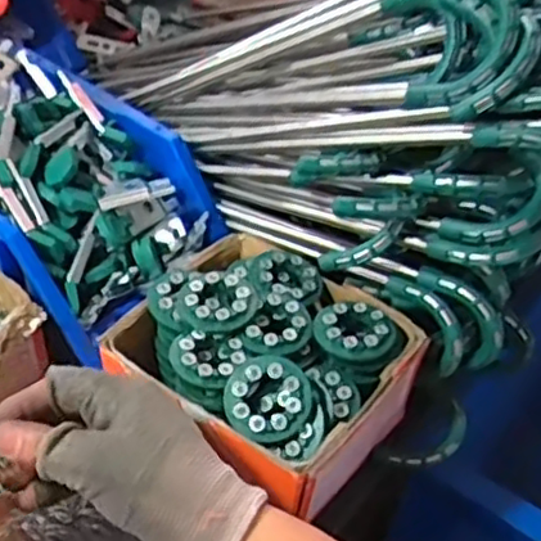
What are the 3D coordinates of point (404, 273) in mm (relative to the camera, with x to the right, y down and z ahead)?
(80, 4, 489)

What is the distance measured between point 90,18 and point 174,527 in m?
0.688

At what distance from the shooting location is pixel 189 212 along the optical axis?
56.7 cm

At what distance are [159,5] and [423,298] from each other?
22.99 inches

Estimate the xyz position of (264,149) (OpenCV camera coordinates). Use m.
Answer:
(-0.006, -0.080, 0.566)

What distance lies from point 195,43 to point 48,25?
0.165 meters

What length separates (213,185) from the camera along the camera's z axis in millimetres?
588

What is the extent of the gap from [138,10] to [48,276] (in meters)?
0.499

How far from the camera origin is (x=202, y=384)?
427 mm

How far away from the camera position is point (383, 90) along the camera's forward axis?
0.502 meters

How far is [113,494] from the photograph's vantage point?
0.345m

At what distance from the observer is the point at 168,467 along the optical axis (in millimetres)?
348

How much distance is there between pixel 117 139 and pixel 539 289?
0.400 metres

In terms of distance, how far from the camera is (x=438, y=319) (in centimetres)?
47.8

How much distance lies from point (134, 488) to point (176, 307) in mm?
142

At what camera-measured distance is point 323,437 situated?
0.413 m

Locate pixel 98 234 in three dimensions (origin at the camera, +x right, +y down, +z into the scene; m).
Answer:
(-0.114, -0.022, 0.518)

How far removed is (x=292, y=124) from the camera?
0.518 metres
